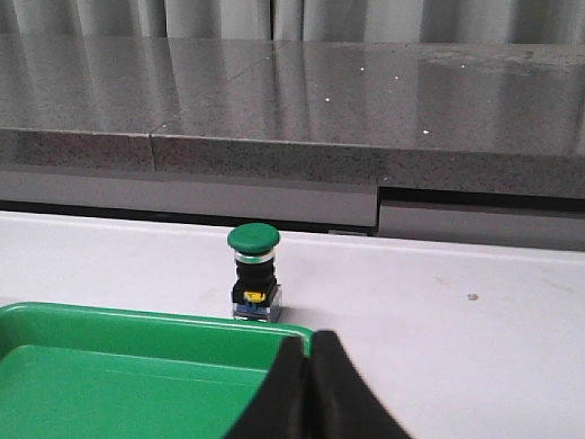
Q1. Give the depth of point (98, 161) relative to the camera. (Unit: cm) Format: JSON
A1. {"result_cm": 57}

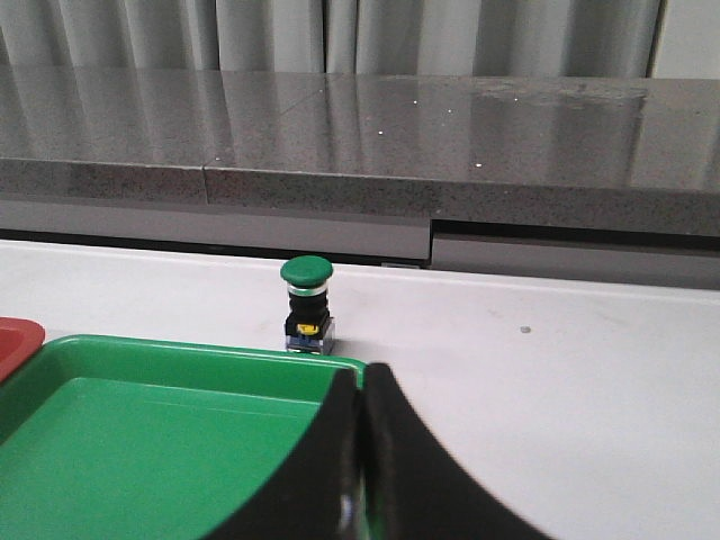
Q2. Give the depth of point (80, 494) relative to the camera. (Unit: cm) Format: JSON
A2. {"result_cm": 32}

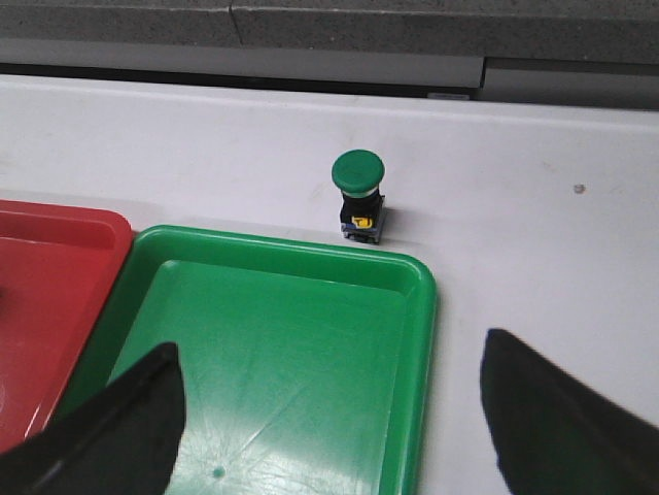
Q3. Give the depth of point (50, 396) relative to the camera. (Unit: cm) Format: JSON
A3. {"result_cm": 35}

